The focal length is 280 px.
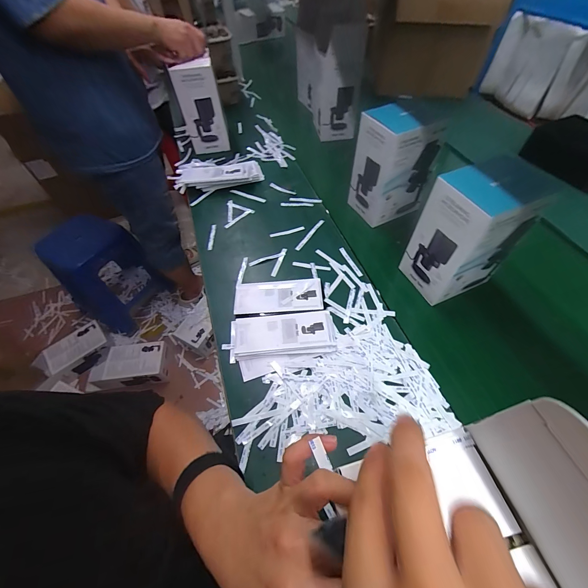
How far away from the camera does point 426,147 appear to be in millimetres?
615

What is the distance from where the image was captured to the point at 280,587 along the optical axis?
182mm

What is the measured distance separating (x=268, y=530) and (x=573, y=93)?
1728mm

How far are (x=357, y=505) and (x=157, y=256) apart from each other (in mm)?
1187

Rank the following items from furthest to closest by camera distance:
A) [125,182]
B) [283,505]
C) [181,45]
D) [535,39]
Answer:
[535,39], [125,182], [181,45], [283,505]

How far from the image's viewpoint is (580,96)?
104.5cm

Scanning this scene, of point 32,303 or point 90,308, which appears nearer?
point 90,308

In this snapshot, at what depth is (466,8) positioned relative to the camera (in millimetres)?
984

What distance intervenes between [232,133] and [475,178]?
885 mm

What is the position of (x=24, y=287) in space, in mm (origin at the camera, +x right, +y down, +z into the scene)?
(-1519, -38, 1607)

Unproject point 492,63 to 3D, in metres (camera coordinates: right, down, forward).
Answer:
(0.919, -1.066, 1.319)

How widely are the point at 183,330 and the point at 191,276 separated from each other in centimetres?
25.8

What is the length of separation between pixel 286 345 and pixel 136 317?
1.24 m

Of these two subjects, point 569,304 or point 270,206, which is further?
point 270,206

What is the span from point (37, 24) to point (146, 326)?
1168mm

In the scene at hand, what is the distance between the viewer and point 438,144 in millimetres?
628

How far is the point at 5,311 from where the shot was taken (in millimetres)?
1535

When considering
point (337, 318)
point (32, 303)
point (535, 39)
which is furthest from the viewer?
point (32, 303)

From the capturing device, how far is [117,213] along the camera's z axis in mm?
1675

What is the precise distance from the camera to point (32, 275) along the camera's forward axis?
162.0 cm

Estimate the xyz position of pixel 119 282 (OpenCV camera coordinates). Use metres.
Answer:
(-0.986, -0.062, 1.606)

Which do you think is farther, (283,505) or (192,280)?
(192,280)

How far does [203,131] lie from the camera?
89.0cm
